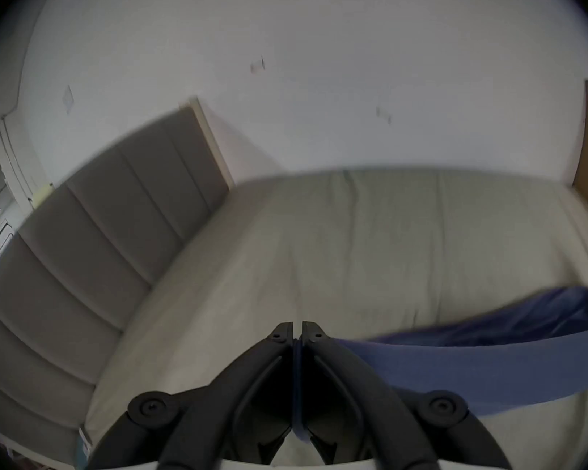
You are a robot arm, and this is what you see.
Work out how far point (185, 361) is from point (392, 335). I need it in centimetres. That's roughly 31.3 cm.
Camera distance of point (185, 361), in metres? Close to 0.261 m.
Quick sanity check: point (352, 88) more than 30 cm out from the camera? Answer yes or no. Yes
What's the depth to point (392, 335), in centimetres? Point (392, 335) sits about 22.4 cm away.
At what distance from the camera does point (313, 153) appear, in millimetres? It's 646 mm away.
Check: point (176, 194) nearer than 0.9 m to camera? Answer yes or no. Yes
